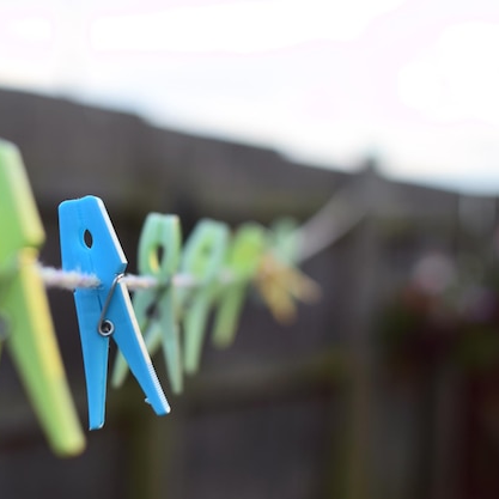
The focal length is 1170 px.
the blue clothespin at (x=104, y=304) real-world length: 7.1 cm
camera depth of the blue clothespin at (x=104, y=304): 36.0 cm
